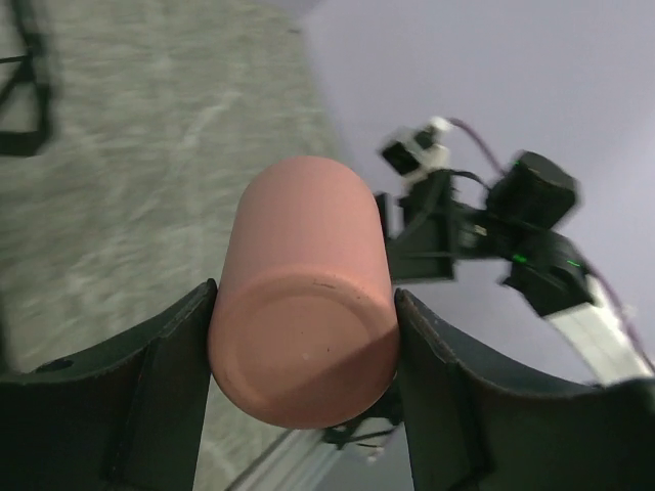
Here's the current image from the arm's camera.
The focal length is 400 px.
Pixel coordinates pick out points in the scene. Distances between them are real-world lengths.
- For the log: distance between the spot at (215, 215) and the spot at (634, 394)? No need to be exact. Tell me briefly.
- About 56cm, straight-line.
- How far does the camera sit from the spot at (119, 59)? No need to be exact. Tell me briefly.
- Close to 50cm.
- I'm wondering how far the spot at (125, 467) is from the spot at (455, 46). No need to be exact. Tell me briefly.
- Looks like 83cm.
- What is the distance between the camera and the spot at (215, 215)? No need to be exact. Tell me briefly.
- Somewhere near 56cm.
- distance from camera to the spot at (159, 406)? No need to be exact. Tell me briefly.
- Looks like 9cm.
